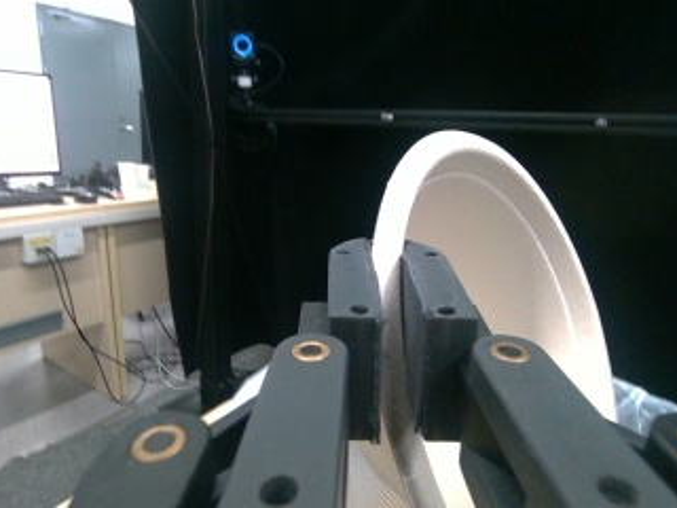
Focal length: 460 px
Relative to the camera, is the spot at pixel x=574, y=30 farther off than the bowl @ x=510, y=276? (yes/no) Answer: Yes.
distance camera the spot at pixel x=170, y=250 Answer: It's about 4.8 feet away.
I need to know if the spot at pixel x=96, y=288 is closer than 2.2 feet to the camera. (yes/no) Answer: No.
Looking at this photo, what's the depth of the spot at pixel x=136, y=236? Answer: It's roughly 5.4 feet from the lens.
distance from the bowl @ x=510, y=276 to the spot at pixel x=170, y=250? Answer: That's roughly 4.5 feet.
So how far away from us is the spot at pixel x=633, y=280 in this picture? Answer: I'd estimate 3.2 feet.
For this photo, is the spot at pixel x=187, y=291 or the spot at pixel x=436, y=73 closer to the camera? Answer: The spot at pixel x=436, y=73 sits closer.
